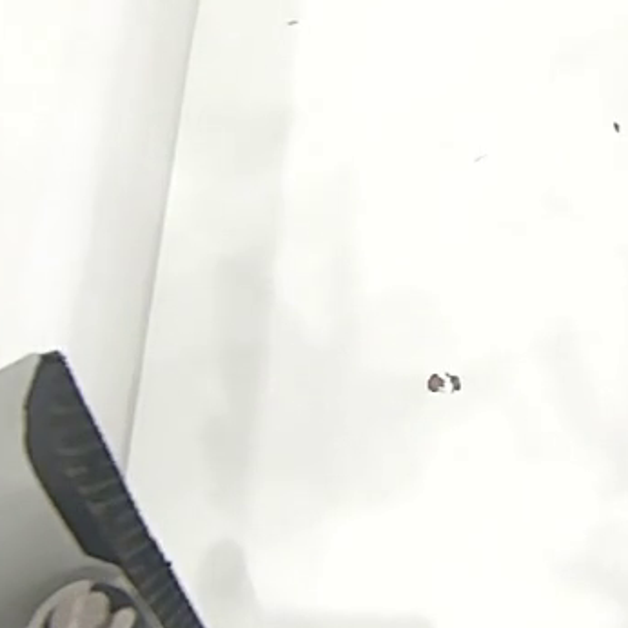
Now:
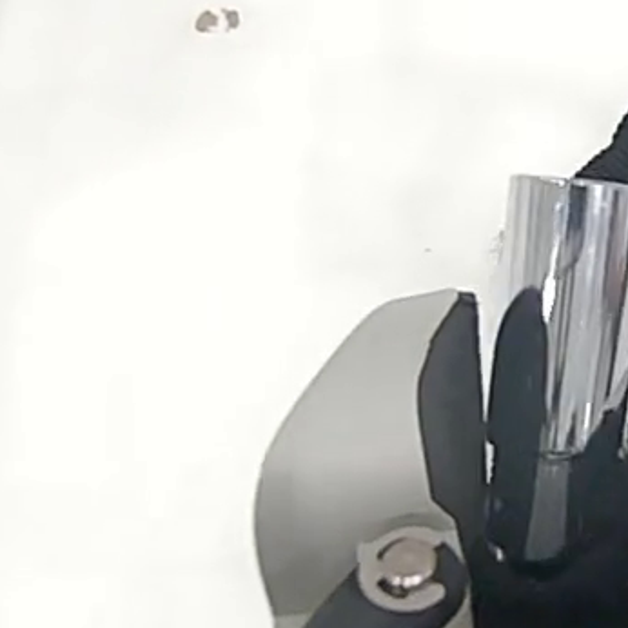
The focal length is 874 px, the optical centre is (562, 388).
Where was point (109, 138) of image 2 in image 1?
[372, 472]
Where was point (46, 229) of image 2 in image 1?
[334, 543]
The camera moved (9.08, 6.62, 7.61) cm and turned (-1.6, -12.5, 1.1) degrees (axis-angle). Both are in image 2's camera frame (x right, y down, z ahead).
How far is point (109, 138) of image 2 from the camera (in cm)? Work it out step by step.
Match in image 1: (372, 472)
Lens distortion: too large to triangulate
Depth by eye ≈ 17.0 cm
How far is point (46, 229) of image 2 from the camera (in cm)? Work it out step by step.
Match in image 1: (334, 543)
Lens distortion: too large to triangulate
Depth by eye ≈ 16.5 cm
